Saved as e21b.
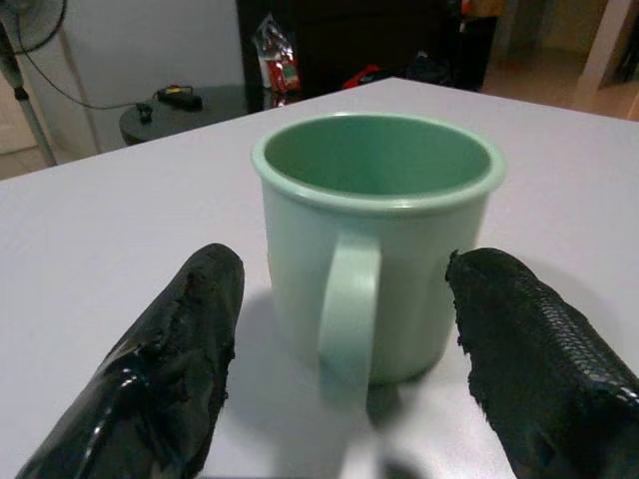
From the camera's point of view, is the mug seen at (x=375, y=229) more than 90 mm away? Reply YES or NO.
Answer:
YES
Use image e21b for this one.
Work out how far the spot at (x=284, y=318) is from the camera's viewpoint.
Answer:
156 mm
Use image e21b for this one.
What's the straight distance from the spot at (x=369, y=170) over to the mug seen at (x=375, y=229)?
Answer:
82 mm
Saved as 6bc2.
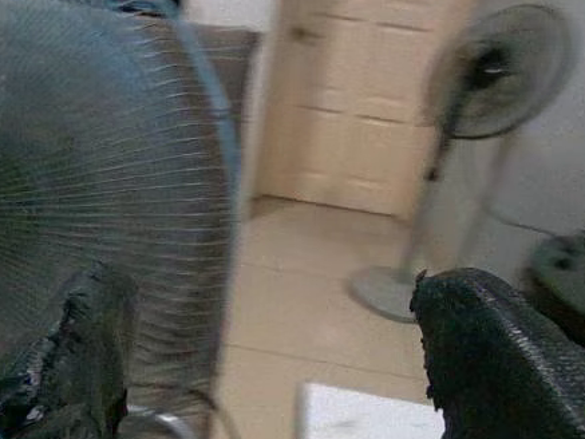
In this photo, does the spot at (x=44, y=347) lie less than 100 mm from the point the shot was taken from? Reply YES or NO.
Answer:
YES
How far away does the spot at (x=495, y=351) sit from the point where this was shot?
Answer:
75 mm
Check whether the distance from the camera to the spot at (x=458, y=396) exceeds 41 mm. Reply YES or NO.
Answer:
YES
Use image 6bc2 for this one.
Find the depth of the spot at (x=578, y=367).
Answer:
67 mm
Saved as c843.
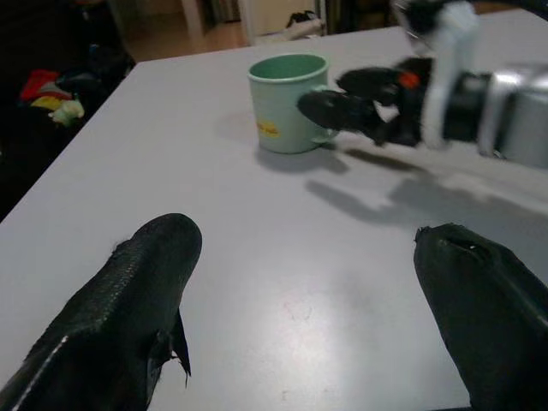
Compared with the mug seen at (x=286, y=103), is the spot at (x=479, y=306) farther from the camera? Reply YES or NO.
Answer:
NO
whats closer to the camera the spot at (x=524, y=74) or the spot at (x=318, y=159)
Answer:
The spot at (x=524, y=74)
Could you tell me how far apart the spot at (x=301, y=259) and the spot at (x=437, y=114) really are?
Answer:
135 mm
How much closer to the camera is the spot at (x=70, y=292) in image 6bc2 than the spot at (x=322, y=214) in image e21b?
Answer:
38 mm
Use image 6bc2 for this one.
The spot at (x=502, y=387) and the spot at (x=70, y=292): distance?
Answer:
62 mm
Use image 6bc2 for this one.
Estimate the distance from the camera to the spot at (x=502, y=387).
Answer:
73 mm
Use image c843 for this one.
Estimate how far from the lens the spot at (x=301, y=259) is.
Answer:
258 mm
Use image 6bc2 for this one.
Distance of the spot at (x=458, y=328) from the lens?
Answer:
84 mm
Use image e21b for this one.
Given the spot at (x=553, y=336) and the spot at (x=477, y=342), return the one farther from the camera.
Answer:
The spot at (x=477, y=342)
